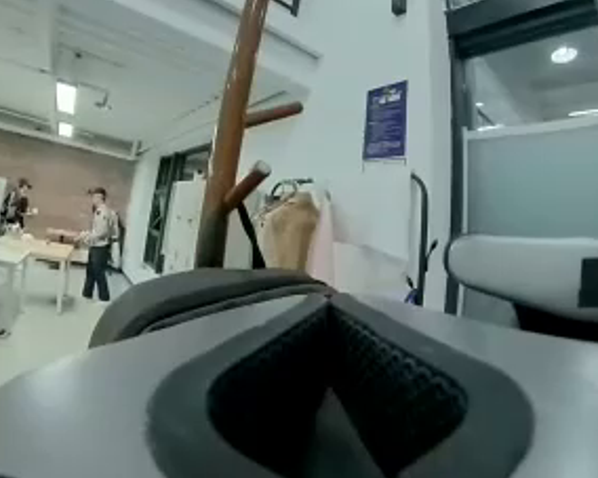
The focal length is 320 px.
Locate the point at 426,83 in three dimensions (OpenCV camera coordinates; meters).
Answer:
(0.691, -0.812, 1.476)

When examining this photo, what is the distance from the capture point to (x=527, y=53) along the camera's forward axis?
133.5cm

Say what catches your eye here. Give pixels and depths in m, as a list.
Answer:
- rack pole (238, 129): 0.360 m

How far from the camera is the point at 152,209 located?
614.1cm

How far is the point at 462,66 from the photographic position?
1.615 m

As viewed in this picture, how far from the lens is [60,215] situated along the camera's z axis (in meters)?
5.390

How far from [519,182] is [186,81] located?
3.122 metres

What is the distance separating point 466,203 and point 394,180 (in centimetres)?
77.5

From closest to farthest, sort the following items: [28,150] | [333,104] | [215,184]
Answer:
[215,184] → [333,104] → [28,150]

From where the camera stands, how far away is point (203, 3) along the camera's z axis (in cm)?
161.1

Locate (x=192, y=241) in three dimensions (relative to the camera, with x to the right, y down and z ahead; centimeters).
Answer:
(-86.3, 3.8, 260.2)

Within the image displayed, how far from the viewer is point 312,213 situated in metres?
1.613

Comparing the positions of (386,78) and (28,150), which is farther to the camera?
(28,150)

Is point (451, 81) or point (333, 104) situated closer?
point (451, 81)

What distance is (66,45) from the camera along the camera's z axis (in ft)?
7.435

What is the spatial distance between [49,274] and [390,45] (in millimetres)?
6292

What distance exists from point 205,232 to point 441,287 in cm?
158.0

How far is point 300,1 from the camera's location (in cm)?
239.8
